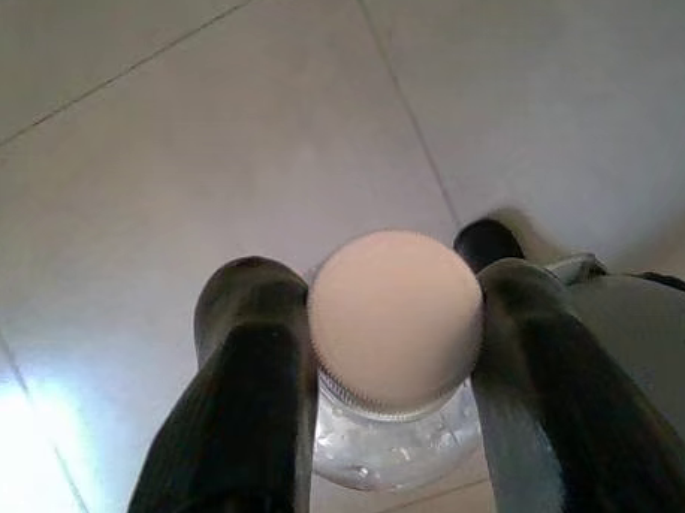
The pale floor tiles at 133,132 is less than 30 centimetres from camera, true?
No
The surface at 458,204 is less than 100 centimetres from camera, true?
Yes
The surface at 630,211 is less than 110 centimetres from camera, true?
Yes
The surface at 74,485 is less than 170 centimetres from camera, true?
Yes
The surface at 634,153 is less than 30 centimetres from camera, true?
No
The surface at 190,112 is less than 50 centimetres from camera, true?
No
